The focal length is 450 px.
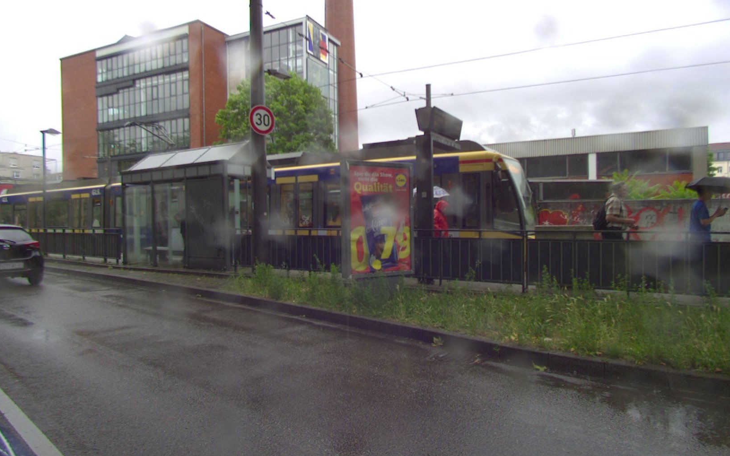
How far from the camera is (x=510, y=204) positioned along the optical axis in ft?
39.1

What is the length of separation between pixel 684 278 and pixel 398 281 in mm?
4040

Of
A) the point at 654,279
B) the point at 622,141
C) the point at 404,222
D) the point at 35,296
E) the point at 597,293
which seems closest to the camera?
the point at 597,293

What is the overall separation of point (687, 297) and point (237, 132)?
96.9 feet

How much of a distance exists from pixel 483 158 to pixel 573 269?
13.0ft

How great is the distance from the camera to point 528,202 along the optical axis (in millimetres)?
11584

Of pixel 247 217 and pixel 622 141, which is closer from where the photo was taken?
pixel 247 217

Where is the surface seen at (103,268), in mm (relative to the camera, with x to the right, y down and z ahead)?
(-7521, 1146, 12800)

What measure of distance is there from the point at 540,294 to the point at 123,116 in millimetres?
44211

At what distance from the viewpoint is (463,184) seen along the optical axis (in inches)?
405

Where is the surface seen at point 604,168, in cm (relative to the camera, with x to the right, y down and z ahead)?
(1140, -274, 2143)

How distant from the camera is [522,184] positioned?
38.1ft

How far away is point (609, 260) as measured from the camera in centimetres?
667

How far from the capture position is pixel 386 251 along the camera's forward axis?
7.47m

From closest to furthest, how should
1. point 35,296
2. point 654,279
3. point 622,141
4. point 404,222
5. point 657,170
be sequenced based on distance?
point 654,279 < point 404,222 < point 35,296 < point 622,141 < point 657,170

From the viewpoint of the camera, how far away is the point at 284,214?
13507 mm

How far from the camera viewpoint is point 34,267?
31.6 ft

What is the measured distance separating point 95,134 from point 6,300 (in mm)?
40603

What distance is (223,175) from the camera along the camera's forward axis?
34.2 feet

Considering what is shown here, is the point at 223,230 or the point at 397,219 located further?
the point at 223,230

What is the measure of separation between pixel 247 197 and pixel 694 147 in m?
19.4

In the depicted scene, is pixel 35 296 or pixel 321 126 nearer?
pixel 35 296

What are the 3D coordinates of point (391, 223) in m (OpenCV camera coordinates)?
(0.45, -0.08, 7.48)
